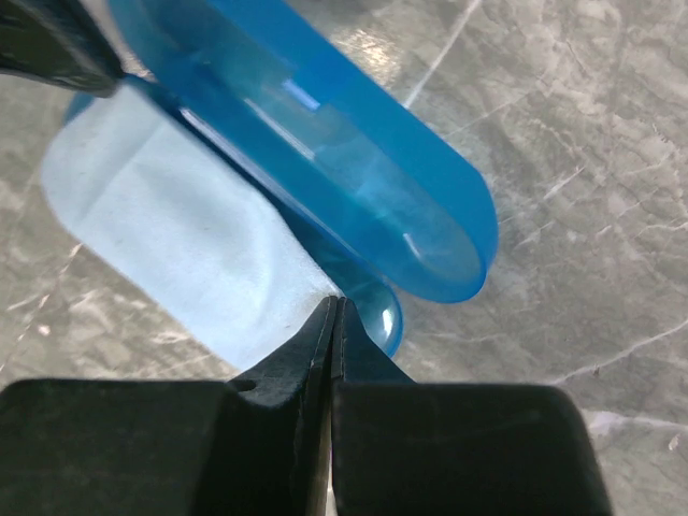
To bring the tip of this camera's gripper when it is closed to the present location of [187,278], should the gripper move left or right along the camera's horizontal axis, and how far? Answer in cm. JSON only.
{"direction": "left", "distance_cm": 6.2}

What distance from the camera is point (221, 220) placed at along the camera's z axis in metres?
0.163

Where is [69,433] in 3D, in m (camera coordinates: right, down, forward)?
(-0.021, 0.013, 0.031)

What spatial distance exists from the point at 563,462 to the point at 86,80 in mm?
173

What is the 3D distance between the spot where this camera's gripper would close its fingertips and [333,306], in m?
0.019

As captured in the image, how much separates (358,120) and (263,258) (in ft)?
0.223

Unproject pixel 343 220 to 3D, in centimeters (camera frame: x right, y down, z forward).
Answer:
(-0.4, -1.4, 17.2)

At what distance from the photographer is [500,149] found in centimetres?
15.9

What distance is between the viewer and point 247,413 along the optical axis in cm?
4.1

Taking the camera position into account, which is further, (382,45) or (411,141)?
(382,45)

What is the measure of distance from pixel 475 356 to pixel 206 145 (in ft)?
0.470

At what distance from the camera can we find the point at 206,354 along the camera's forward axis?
0.699 ft

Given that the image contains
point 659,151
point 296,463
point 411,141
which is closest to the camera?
point 296,463

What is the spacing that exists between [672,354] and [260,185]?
0.591ft

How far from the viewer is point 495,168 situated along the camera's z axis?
16.1 cm

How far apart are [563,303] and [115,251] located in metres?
0.186

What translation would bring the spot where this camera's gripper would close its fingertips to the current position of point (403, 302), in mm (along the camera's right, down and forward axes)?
(28, 2, 36)

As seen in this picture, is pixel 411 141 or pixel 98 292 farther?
pixel 98 292

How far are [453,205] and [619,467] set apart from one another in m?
0.158

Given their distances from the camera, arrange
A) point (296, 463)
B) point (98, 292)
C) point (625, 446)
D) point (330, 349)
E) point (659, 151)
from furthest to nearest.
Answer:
point (98, 292) > point (625, 446) > point (659, 151) > point (330, 349) > point (296, 463)

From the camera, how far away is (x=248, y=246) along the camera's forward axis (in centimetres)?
16.3

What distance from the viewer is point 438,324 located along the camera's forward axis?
185 mm

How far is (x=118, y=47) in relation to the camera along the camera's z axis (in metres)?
0.175

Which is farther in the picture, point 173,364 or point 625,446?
point 173,364

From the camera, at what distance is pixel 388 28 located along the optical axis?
0.154m

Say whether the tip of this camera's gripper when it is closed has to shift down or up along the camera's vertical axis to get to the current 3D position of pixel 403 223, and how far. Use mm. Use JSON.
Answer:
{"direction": "up", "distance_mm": 32}

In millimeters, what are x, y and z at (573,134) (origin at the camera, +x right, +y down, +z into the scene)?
(81, -44, 153)
